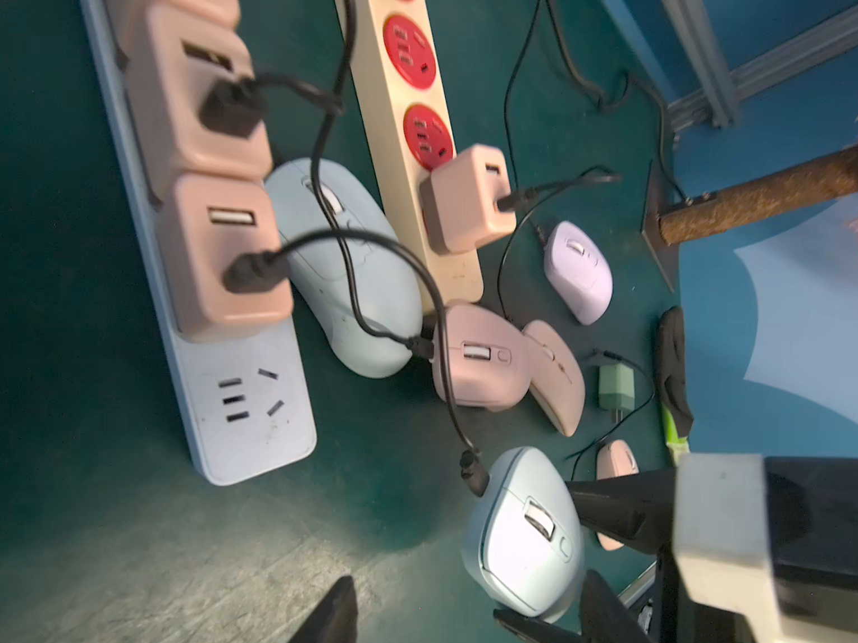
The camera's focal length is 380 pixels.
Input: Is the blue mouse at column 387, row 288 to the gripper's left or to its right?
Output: Left.
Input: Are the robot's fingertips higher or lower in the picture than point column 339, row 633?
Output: Higher.
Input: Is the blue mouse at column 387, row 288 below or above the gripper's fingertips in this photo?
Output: Above.
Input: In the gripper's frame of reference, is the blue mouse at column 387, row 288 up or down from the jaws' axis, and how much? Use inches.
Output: 1.3 inches up.
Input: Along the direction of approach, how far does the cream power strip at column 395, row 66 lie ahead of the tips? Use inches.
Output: 7.5 inches.
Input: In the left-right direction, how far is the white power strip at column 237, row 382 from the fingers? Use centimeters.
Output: 9.1 centimeters left.
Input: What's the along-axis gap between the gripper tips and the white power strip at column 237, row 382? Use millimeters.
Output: 67 millimeters.
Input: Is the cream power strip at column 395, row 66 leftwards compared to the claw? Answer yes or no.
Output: Yes.
